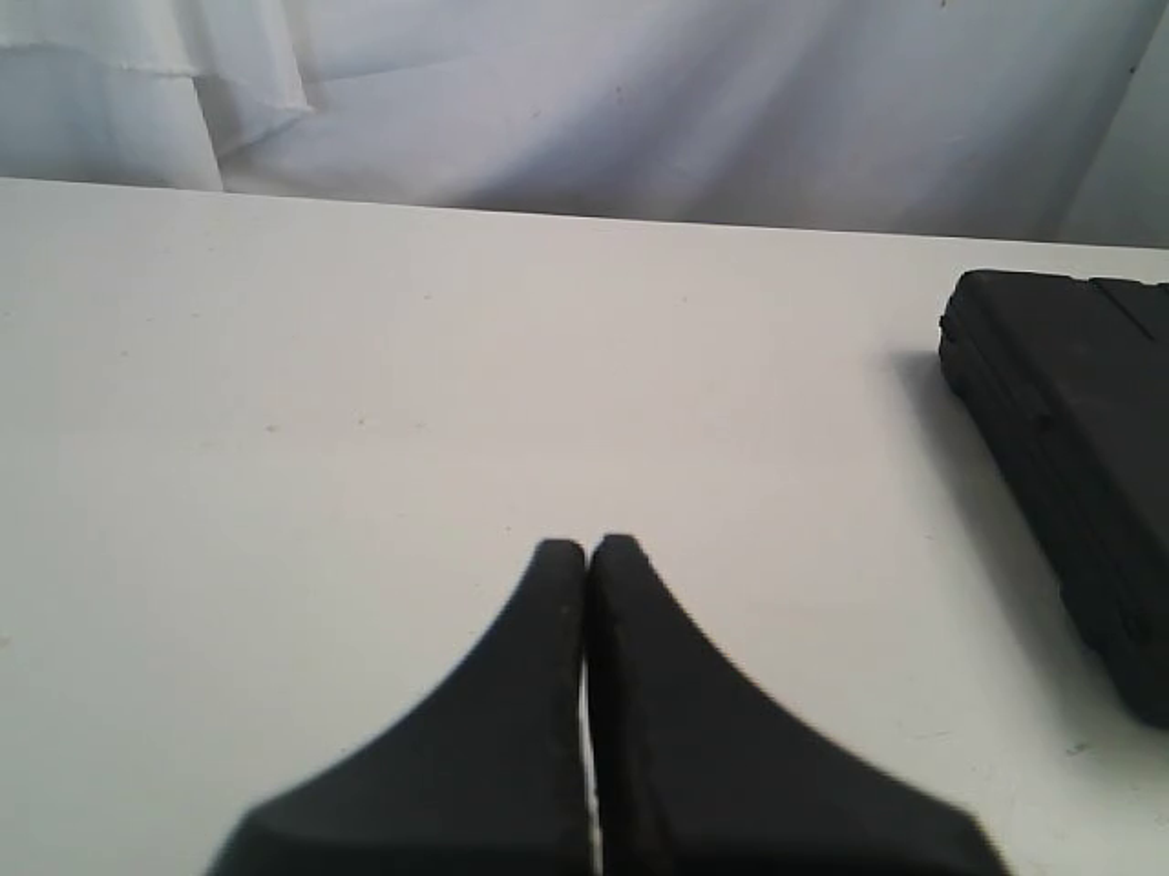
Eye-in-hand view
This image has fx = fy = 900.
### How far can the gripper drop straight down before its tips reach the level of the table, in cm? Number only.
17.4

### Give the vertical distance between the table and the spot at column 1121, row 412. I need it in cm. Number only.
5.8

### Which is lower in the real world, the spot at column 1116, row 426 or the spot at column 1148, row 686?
spot at column 1148, row 686

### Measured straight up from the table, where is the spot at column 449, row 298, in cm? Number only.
0.0

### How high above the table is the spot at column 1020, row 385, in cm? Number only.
4.8

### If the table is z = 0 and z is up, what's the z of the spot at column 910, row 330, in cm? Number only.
0.0

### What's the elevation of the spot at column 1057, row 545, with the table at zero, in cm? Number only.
1.6

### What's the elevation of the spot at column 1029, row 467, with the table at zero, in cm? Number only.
2.6

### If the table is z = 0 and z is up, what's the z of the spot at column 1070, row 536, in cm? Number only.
2.6

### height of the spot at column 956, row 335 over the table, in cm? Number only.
3.2

